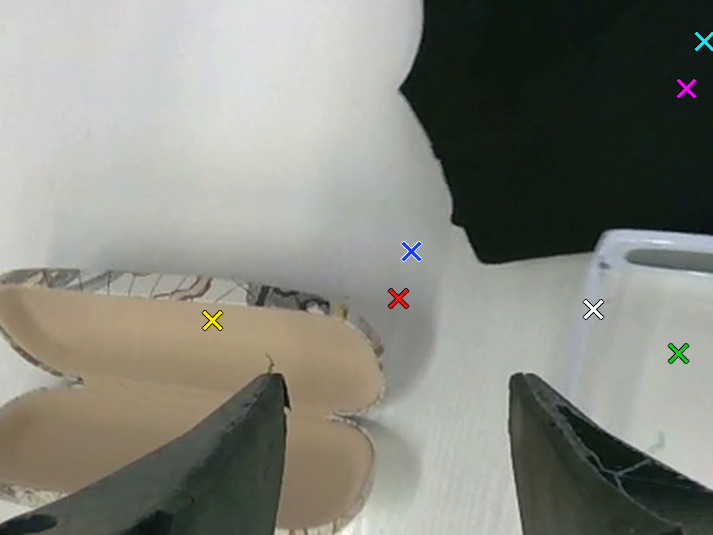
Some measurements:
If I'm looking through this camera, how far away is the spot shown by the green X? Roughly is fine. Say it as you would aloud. twenty-six centimetres
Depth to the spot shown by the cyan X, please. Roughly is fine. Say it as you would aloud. twenty-six centimetres
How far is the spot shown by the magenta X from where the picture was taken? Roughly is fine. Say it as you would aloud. twenty-six centimetres
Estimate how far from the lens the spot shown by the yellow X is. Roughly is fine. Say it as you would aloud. twenty-seven centimetres
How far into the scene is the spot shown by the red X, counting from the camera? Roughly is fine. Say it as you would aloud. twenty-nine centimetres
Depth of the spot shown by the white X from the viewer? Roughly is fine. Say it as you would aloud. twenty-seven centimetres
